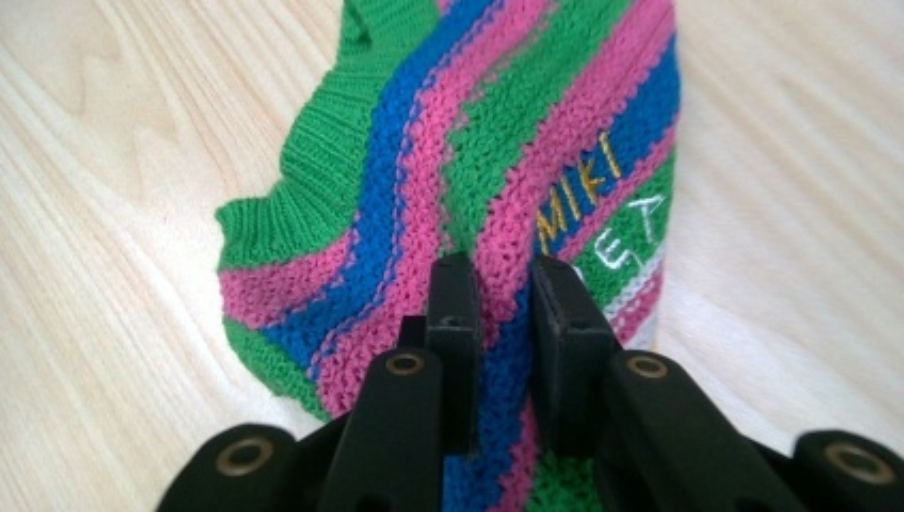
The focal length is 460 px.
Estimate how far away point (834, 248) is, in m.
0.130
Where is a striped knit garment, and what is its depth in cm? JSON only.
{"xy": [480, 139], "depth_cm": 10.3}
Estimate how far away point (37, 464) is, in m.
0.145
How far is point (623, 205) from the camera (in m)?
0.111
